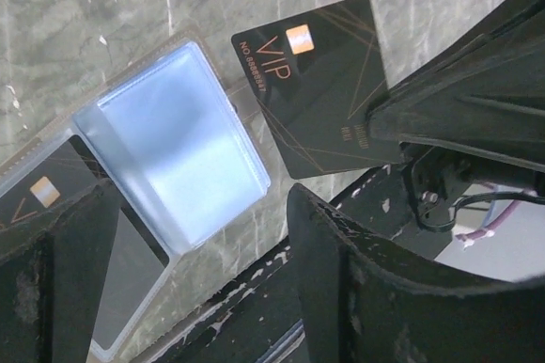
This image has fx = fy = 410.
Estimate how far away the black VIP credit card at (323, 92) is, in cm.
16.8
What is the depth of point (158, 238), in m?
0.211
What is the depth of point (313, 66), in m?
0.163
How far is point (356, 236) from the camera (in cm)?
9.4
